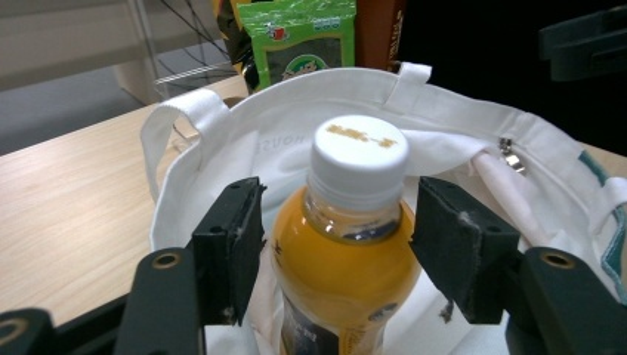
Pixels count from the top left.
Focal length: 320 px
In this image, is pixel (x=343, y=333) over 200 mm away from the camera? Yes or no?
no
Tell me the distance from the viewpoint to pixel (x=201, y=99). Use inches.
6.1 in
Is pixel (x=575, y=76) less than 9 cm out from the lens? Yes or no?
no
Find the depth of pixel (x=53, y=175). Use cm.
33.5 cm
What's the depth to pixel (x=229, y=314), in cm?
7.5 cm
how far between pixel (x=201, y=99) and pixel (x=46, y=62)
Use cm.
147.8 cm
